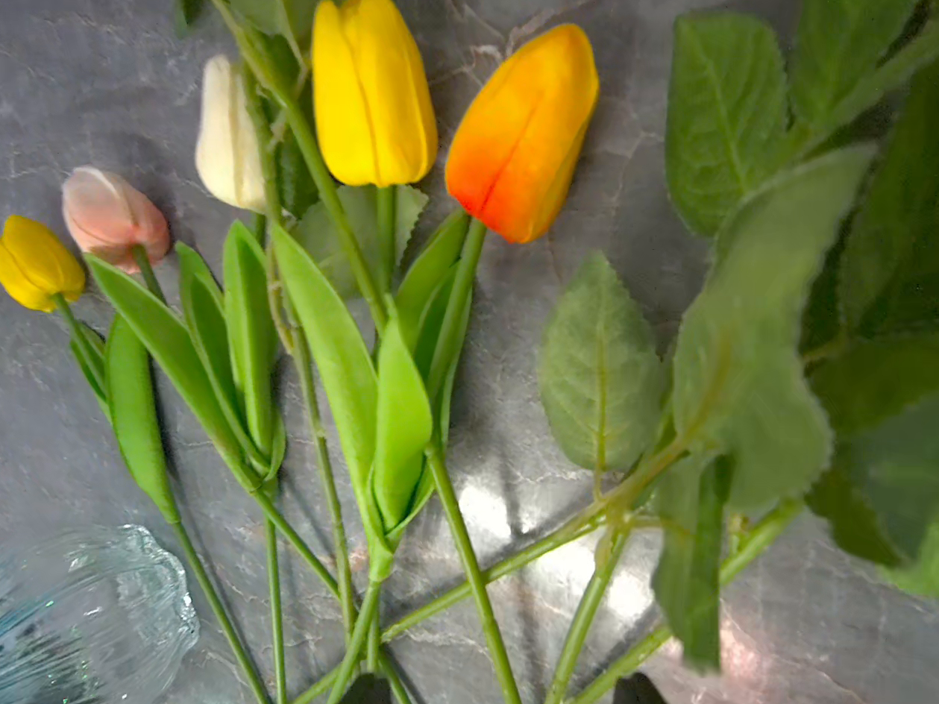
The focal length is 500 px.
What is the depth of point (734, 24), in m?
0.103
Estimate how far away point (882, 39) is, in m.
0.091
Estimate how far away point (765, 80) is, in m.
0.103
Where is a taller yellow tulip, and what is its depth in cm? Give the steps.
Pixel: (376, 127)
Edges: (314, 98), (426, 78)
Apparent size = √((426 − 314)² + (98 − 78)²) = 114 px
Real size ≈ 3.0 cm
Depth = focal length × real size / apparent size = 500 × 3.0 / 114 = 13.2 cm
